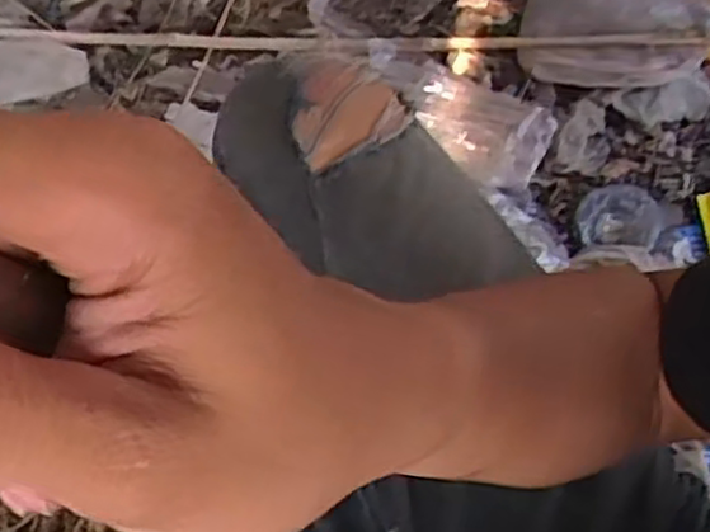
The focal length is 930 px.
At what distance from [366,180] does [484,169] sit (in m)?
0.58

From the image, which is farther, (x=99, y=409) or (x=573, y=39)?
(x=573, y=39)

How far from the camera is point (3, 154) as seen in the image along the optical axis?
0.467ft

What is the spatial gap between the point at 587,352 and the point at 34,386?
9.00 inches

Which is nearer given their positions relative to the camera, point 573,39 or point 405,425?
point 405,425

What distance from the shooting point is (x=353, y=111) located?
1.723 ft

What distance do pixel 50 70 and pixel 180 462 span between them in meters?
1.14

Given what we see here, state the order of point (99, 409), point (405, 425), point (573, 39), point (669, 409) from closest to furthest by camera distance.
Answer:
point (99, 409) → point (405, 425) → point (669, 409) → point (573, 39)

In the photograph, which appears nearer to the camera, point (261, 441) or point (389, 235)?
point (261, 441)

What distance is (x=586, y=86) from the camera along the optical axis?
1052 mm

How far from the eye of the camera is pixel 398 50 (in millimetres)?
1132

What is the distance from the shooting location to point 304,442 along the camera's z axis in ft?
0.59

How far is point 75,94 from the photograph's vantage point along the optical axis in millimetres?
1181

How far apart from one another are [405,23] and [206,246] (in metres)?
1.05

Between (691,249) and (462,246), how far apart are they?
526mm

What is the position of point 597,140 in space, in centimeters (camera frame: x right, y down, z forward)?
(27.3, -14.2, 104.0)

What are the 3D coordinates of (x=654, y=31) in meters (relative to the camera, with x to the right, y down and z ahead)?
(0.353, -0.277, 1.085)

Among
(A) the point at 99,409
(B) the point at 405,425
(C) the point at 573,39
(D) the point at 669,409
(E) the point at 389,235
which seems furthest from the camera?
(C) the point at 573,39

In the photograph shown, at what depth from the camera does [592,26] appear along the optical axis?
3.619ft

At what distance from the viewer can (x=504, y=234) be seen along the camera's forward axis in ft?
1.80

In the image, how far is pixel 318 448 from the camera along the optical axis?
18.6cm

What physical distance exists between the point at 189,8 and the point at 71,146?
1113mm

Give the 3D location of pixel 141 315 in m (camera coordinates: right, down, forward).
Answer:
(-0.037, 0.009, 0.165)
